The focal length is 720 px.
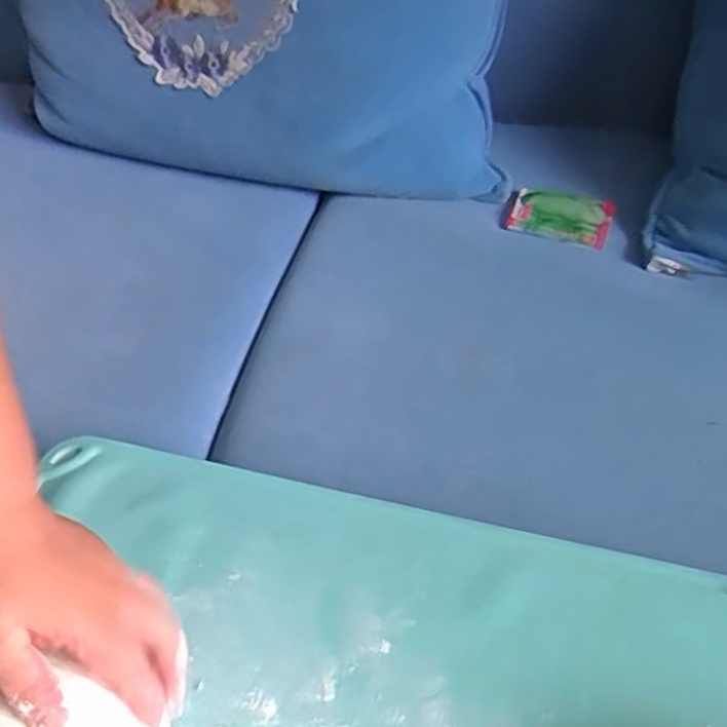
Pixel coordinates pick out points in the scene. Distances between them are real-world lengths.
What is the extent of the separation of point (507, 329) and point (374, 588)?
0.29 meters

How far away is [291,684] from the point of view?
16.11 inches

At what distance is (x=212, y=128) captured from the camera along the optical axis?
83.3cm

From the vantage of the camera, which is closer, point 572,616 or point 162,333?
point 572,616

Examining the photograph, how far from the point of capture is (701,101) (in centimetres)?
84.2

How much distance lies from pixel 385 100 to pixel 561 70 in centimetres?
30.3

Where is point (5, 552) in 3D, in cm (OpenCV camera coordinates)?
(-16.5, 8.7, 33.2)

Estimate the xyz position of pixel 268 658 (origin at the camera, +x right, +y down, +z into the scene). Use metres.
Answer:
(-0.055, 0.172, 0.421)

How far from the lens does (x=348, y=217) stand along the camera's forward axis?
824 millimetres

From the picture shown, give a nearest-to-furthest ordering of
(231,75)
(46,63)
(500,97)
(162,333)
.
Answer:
(162,333)
(231,75)
(46,63)
(500,97)

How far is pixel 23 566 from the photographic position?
335 mm

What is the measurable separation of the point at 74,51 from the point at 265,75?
0.26 metres

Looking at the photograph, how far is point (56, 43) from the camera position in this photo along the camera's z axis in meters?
0.89

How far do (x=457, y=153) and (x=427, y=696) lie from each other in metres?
0.61

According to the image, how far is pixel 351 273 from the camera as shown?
75.4 cm

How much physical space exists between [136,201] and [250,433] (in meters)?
0.39

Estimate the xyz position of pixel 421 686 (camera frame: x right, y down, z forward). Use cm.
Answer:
(3.3, 18.4, 41.0)

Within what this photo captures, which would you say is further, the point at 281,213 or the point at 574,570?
the point at 281,213

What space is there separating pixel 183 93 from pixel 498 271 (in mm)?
418

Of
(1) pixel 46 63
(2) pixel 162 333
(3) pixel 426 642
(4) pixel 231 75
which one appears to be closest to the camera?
(3) pixel 426 642

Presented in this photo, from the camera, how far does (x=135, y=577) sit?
0.38 m

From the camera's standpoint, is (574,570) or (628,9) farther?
(628,9)

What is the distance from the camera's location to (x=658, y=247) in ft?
2.52
